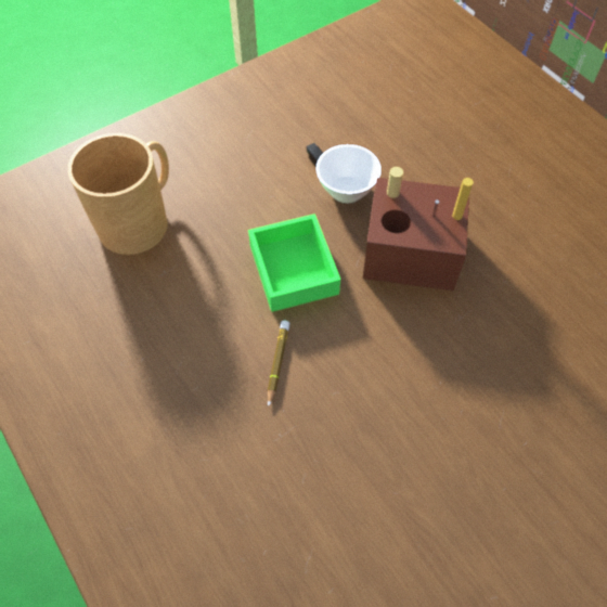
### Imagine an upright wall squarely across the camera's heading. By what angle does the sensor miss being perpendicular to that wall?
31°

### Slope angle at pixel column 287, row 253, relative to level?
0°

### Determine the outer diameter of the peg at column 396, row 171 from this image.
0.015m

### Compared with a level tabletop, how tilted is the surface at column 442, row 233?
0°

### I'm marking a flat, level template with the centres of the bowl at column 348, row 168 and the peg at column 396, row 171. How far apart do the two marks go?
0.083m

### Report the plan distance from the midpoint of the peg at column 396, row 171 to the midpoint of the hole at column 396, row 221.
0.042m

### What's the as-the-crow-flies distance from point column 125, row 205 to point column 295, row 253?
0.211m

